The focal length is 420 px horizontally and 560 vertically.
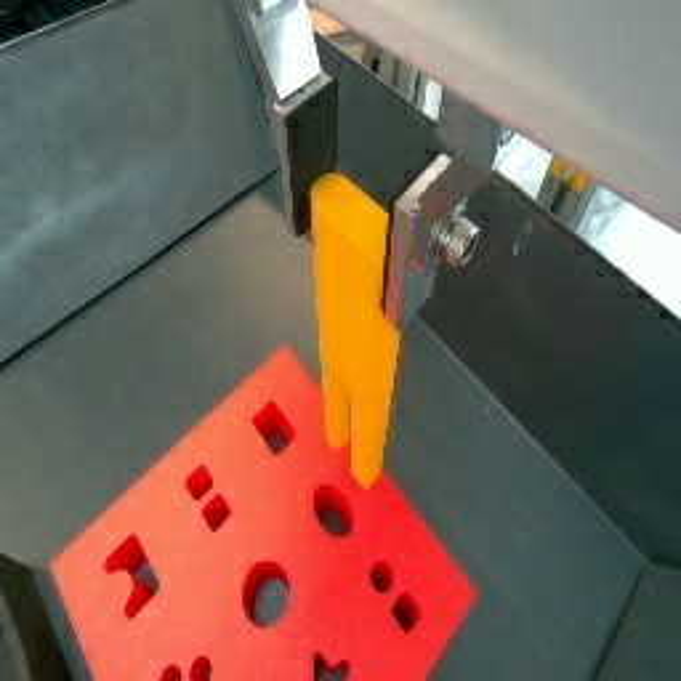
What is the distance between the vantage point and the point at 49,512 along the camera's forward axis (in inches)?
14.95

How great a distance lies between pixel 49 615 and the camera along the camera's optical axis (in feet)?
1.129

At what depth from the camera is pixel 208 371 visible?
450mm

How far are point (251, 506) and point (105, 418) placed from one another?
0.622 ft

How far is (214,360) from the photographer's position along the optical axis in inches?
17.93

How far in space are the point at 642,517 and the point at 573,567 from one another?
0.070m

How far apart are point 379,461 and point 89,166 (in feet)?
1.432

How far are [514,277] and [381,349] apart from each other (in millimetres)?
267

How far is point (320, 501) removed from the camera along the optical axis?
1.202ft

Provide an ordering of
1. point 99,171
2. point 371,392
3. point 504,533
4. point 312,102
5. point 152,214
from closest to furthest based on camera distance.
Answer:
point 312,102, point 371,392, point 504,533, point 99,171, point 152,214

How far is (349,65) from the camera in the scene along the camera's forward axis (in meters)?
0.423

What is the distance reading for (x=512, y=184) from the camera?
35.1cm

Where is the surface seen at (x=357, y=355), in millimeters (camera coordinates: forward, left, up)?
(180, -11, -5)

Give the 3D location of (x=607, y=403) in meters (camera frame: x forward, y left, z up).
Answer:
(0.360, -0.240, -0.041)

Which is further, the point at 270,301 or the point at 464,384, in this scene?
the point at 270,301

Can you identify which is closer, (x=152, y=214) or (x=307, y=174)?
(x=307, y=174)

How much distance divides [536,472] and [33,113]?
59.4 centimetres

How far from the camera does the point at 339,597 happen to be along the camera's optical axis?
0.314m

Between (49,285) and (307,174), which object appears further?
(49,285)

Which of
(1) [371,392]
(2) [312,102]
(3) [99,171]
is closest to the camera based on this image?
(2) [312,102]

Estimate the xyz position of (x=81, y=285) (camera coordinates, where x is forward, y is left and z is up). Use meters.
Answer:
(0.474, 0.290, 0.047)

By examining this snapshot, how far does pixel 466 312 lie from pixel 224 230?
31.2 cm

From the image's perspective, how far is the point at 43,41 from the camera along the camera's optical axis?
16.67 inches
